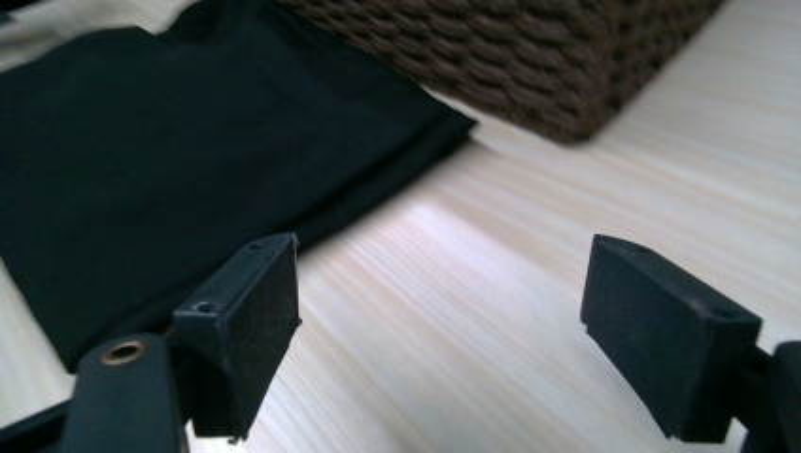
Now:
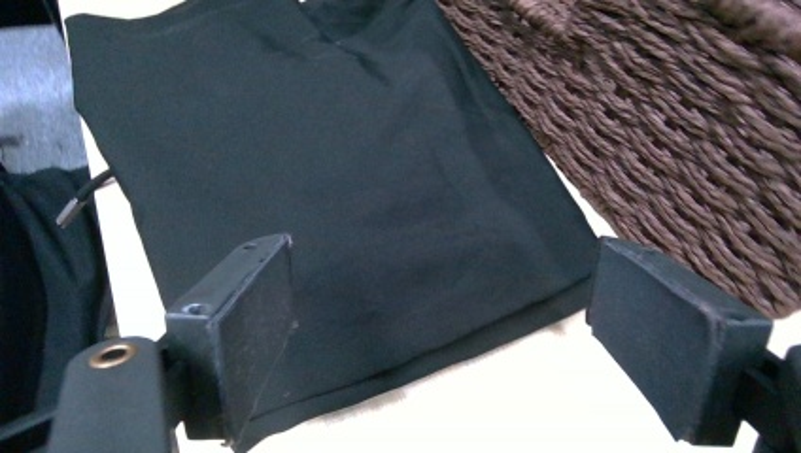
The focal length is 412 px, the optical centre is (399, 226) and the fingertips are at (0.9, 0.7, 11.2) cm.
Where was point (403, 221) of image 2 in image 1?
[249, 128]
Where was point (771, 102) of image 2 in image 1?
out of view
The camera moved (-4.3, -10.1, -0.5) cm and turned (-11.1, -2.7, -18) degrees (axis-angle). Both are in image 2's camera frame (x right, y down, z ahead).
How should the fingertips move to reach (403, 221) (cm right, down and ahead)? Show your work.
In image 1: (249, 128)
Lens distortion: small
With the camera's turn undone = (249, 128) rotated by (11.1, 2.7, 18) degrees = (312, -1)
Disparity in y = -1 − 221 = -222 px
Pixels from centre = -1 − 226 = -227 px
Depth = (focal length × move down − pixels from centre × move ahead) / disparity = (412 × (-10.1) − (-227) × (-0.5)) / (-222) = (-4161.2 − 113.5) / (-222) = -4274.7 / (-222) = 19.3 cm
Right of the camera = (x − centre x) × depth / focal length = (403 − 399) × 19.3 / 412 = 0.2 cm
Down from the camera = (y − centre y) × depth / focal length = (221 − 226) × 19.3 / 412 = -0.2 cm
Offset = (right, down, depth) − fingertips = (0.2, -0.2, 19.3) − (0.9, 0.7, 11.2) = (-0.7, -0.9, 8.1) cm
Between the fingers? no
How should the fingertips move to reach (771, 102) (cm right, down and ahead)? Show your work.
In image 1: out of view, so can't triangulate
Depth ≈ 13.3 cm
Right of the camera = (x − centre x) × depth / focal length = (771 − 399) × 13.3 / 412 = 12.0 cm
Down from the camera = (y − centre y) × depth / focal length = (102 − 226) × 13.3 / 412 = -4.0 cm
Offset = (right, down, depth) − fingertips = (12.0, -4.0, 13.3) − (0.9, 0.7, 11.2) = (11.1, -4.7, 2.1) cm
Between the fingers? no
